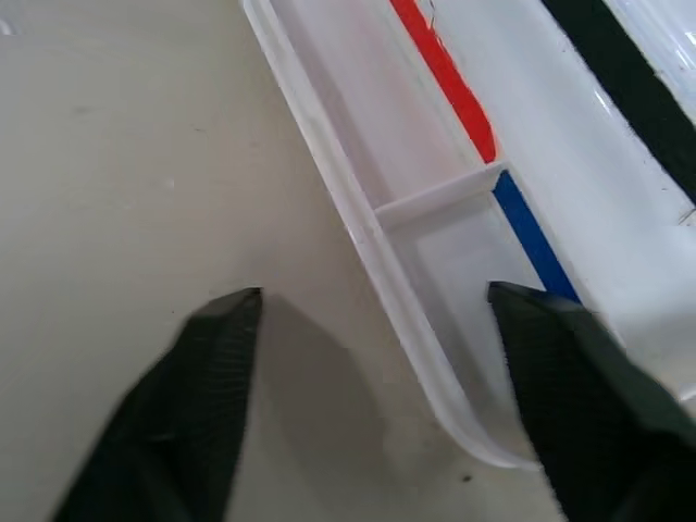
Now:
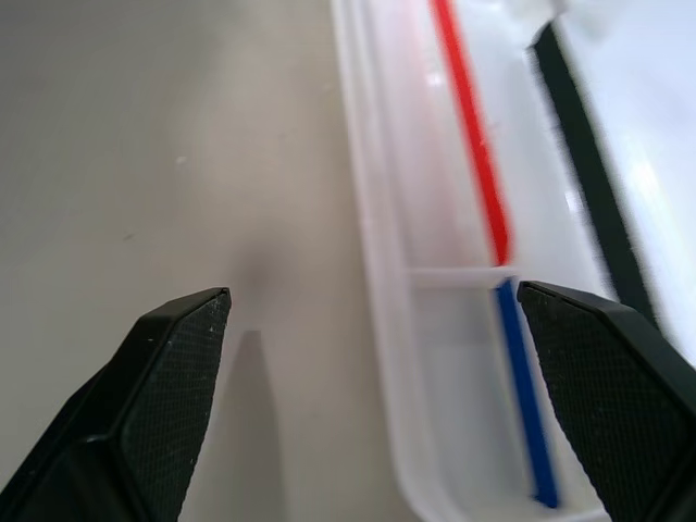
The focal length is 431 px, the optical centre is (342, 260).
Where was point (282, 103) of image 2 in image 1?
[187, 103]
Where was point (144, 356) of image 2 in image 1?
on the gripper
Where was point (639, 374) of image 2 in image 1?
on the gripper
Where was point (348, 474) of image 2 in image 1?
[419, 495]
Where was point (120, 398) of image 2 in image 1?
on the gripper
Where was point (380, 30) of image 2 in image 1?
out of view
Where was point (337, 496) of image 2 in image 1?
out of view
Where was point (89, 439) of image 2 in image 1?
on the gripper
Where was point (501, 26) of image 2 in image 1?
out of view
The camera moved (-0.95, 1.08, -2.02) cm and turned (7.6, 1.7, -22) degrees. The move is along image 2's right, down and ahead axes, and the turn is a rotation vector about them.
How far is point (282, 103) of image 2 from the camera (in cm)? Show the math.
Same point in image 1: (187, 103)
Lens distortion: small
Corrected for the turn = (187, 103) rotated by (-7.6, -1.7, 22) degrees = (237, 116)
Disparity in x = 237 - 282 = -45 px
Pixels from centre = 237 - 342 = -105 px
Depth = (focal length × move right - pixels from centre × move ahead) / disparity = (431 × (-0.95) - (-105) × (-2.02)) / (-45) = (-409.45 - 212.1) / (-45) = -621.55 / (-45) = 13.8 cm
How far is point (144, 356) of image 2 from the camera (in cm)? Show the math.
Same point in image 1: it moves with the camera, so can't triangulate
Estimated depth ≈ 6.5 cm
